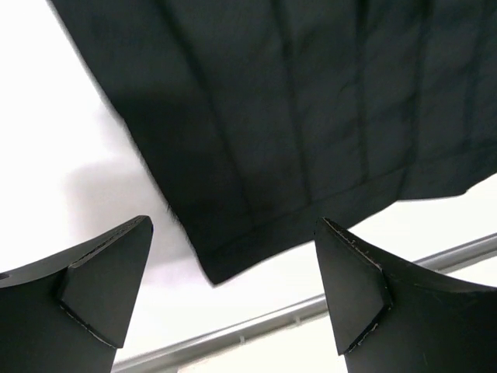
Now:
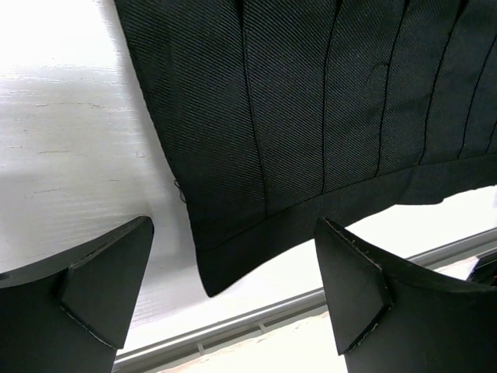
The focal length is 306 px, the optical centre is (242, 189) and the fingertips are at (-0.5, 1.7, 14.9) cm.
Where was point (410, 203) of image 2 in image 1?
[416, 199]
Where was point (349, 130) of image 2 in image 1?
[328, 144]
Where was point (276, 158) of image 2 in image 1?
[256, 177]
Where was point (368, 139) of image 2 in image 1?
[351, 149]
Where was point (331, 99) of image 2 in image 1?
[304, 122]
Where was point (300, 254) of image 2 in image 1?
[305, 253]
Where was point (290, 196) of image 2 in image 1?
[275, 209]
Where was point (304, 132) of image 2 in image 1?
[281, 153]
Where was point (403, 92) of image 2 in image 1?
[380, 101]
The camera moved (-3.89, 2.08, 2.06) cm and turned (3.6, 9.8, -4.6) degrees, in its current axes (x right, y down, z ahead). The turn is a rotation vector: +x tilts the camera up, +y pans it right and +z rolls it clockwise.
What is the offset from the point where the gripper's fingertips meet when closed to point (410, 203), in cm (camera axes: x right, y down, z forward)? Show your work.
Match in image 1: (416, 199)
Lens distortion: small
With the camera's turn undone = (416, 199) rotated by (-3.6, -9.8, 4.6) degrees = (351, 228)
Disparity in x = 351 - 410 = -59 px
Pixels from centre = 351 - 242 = 109 px
Depth = (focal length * move right - pixels from centre * move ahead) / disparity = (306 * (-3.89) - 109 * 2.06) / (-59) = (-1190.34 - 224.54) / (-59) = -1414.88 / (-59) = 24.0 cm
Right of the camera ~ 13.3 cm
Down from the camera ~ 1.2 cm
From the fingertips = (right, down, depth) - fingertips = (13.3, 1.2, 24.0) - (-0.5, 1.7, 14.9) = (13.8, -0.5, 9.1) cm
Between the fingers? no
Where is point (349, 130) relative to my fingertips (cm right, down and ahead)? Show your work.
Match in image 1: (328, 144)
Lens distortion: small
With the camera's turn undone = (328, 144) rotated by (-3.6, -9.8, 4.6) degrees = (276, 169)
Disparity in x = 276 - 349 = -73 px
Pixels from centre = 276 - 242 = 34 px
Depth = (focal length * move right - pixels from centre * move ahead) / disparity = (306 * (-3.89) - 34 * 2.06) / (-73) = (-1190.34 - 70.04) / (-73) = -1260.38 / (-73) = 17.3 cm
Right of the camera = (x - centre x) * depth / focal length = (349 - 242) * 17.3 / 306 = 6.0 cm
Down from the camera = (y - centre y) * depth / focal length = (130 - 189) * 17.3 / 306 = -3.3 cm
From the fingertips = (right, down, depth) - fingertips = (6.0, -3.3, 17.3) - (-0.5, 1.7, 14.9) = (6.5, -5.0, 2.4) cm
Between the fingers? no
